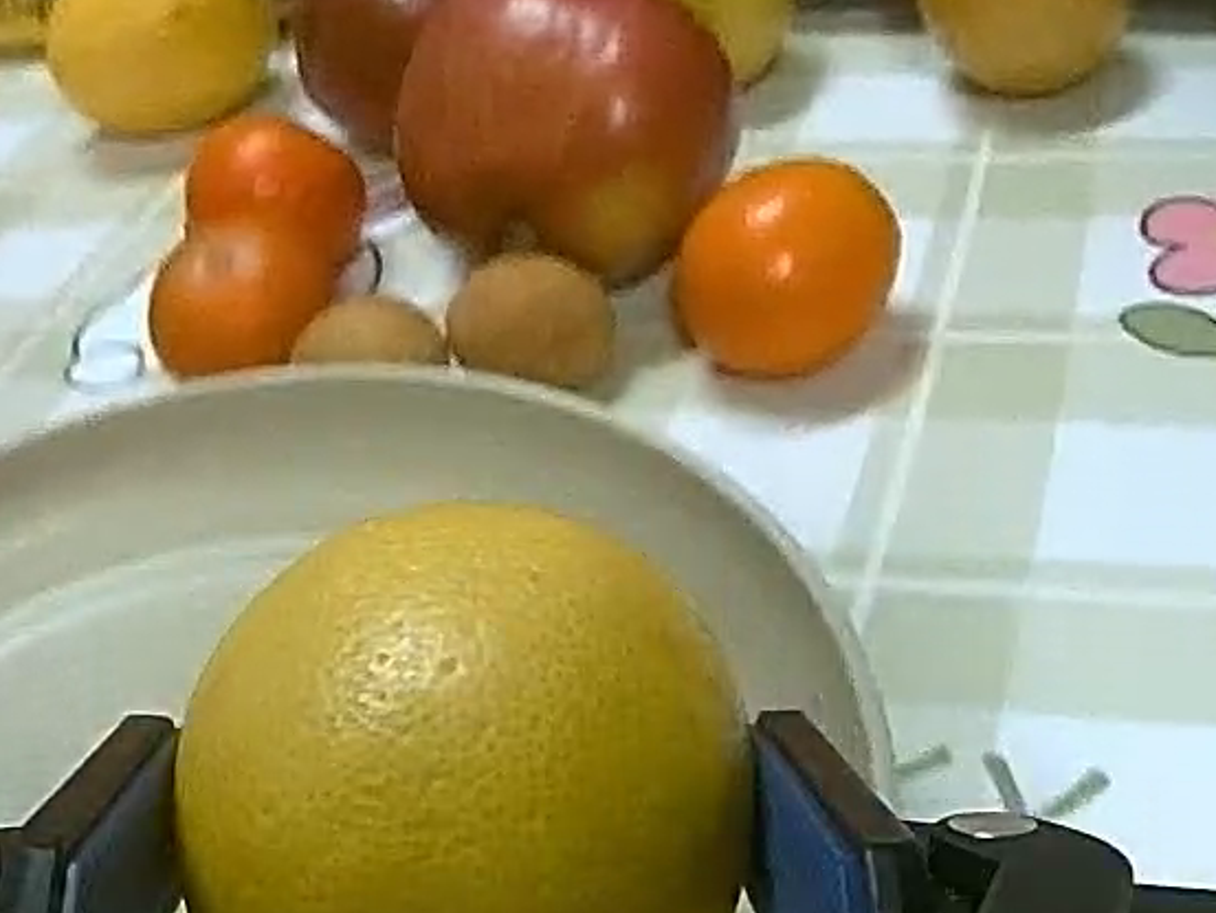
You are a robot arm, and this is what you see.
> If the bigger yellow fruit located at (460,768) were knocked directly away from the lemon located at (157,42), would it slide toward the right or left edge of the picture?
right
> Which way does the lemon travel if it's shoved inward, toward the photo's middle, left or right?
right
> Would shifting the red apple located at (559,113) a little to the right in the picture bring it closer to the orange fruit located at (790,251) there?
yes
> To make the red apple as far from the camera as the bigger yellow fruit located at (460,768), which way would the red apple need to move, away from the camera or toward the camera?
toward the camera
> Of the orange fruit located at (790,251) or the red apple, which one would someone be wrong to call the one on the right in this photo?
the red apple
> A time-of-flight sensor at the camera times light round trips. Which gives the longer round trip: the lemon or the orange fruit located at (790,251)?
the lemon
